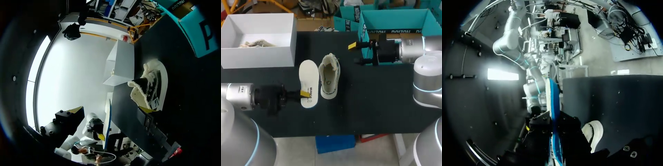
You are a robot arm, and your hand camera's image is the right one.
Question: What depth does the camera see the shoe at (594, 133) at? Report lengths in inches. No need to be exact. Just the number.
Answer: 7

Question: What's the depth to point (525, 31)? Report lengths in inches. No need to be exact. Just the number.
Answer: 142

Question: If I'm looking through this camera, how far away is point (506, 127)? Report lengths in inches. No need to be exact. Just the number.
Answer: 101

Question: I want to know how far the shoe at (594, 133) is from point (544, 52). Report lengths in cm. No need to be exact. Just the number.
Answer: 374

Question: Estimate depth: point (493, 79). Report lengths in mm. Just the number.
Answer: 1306

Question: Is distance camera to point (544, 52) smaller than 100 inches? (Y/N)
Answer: N

